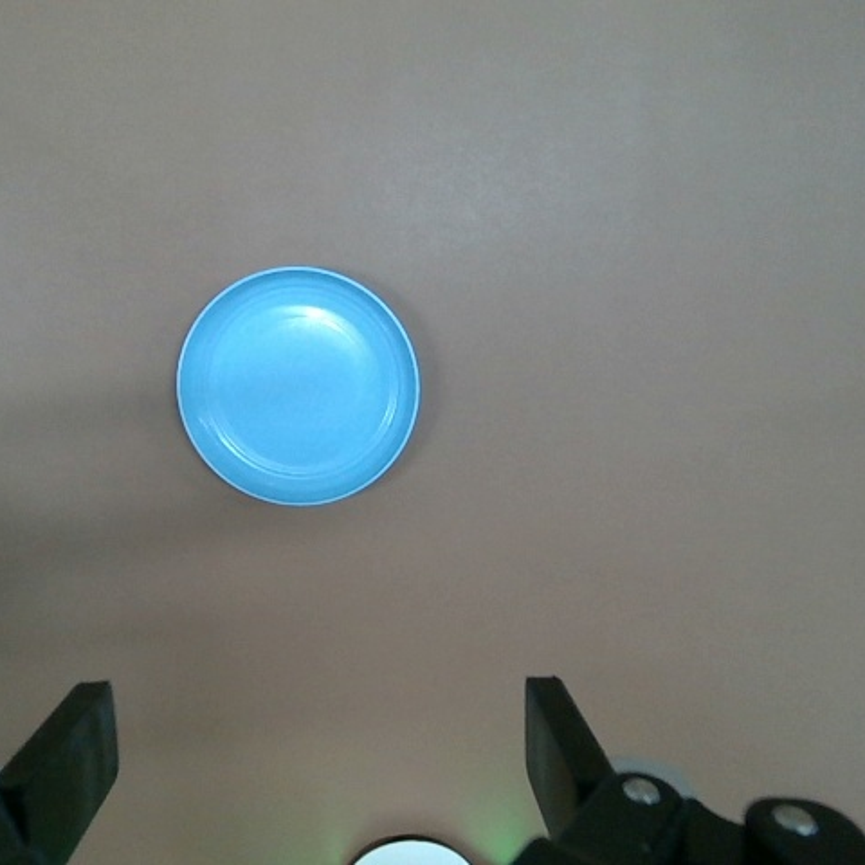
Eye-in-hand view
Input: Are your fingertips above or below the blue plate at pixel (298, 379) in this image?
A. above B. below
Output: B
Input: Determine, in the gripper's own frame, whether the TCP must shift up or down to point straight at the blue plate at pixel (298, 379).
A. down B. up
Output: B
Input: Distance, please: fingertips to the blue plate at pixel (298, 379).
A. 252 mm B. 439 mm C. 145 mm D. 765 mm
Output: B
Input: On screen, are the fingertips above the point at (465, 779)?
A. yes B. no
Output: A
